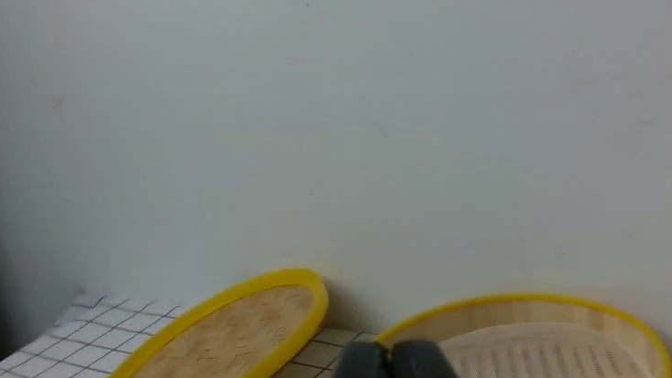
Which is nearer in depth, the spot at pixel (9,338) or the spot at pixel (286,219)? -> The spot at pixel (286,219).
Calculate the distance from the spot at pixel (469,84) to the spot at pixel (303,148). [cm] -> 20.3 centimeters.
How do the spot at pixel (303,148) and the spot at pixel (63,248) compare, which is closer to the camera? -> The spot at pixel (303,148).
